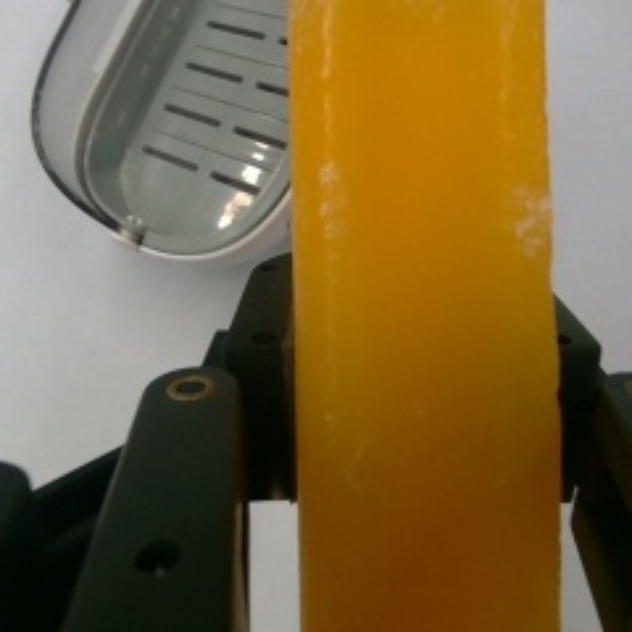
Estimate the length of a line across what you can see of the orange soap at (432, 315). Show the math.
Actual size: about 3.3 cm
Edges: (295, 318), (550, 313)
Size in pixels = sqrt((550 - 295)^2 + (318 - 313)^2) = 255 px
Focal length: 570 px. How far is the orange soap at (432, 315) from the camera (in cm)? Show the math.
Depth = focal length * actual size / size in pixels = 570 * 3.3 / 255 = 7.4 cm
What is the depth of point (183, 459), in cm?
6.3
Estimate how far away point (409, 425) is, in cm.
7.1
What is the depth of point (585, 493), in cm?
7.9
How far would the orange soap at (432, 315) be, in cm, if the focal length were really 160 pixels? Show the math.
Depth = focal length * actual size / size in pixels = 160 * 3.3 / 255 = 2.1 cm
